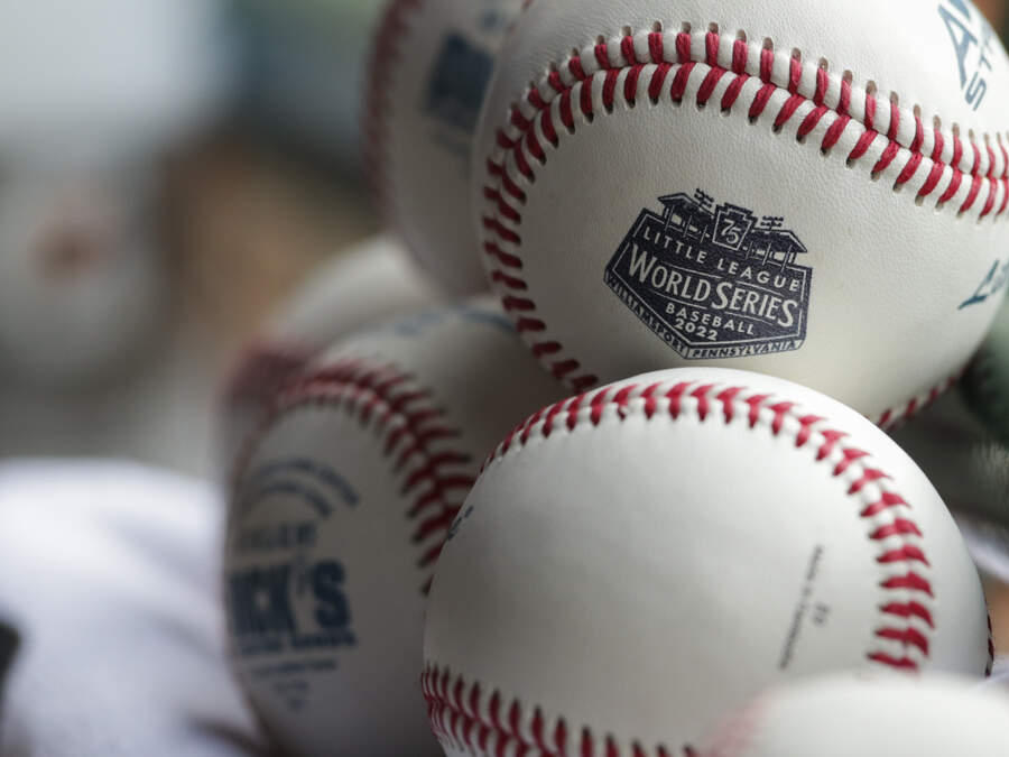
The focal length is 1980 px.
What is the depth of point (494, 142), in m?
0.30
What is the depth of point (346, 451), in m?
0.32
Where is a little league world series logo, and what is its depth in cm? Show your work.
Pixel: (713, 279)
Endpoints: (619, 247), (807, 312)
Apparent size = √((807 - 619)² + (312 - 247)²) = 199 px
True size ≈ 2.9 cm
Distance from the camera = focal length × true size / apparent size = 1980 × 2.9 / 199 = 28.9 cm
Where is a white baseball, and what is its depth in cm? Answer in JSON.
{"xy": [900, 721], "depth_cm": 23.0}
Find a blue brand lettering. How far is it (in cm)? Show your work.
Pixel: (289, 608)
Endpoints: (229, 609), (349, 605)
Apparent size = √((349 - 229)² + (609 - 605)²) = 120 px
True size ≈ 1.9 cm
Distance from the camera = focal length × true size / apparent size = 1980 × 1.9 / 120 = 31.4 cm
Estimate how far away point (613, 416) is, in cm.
27.4
